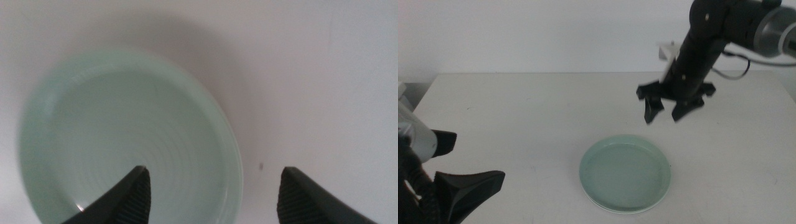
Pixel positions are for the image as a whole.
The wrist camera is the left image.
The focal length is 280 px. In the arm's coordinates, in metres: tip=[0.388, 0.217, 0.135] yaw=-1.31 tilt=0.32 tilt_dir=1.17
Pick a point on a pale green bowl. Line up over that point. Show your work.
Pale green bowl: pixel (124, 137)
Where the gripper would land: (242, 130)
Gap right in the image ≈ -0.096 m
Gap up in the image ≈ -0.008 m
Image right, in the arm's axes = (cos(yaw), sin(yaw)) = (cos(-1.31), sin(-1.31)) = (0.258, -0.966)
Image up, in the arm's axes = (-sin(yaw), cos(yaw)) = (0.966, 0.258)
Move = gap right × image right + gap up × image up = -0.096 × (0.258, -0.966) + (-0.008) × (0.966, 0.258) = (-0.032, 0.091) m
Target = tip + move = (0.388, 0.217) + (-0.032, 0.091) = (0.356, 0.308) m
Distance to move = √((-0.032)² + 0.091²) = 0.096 m
Lined up to begin with (within 0.02 m)? 0.096 ≥ 0.02, so no
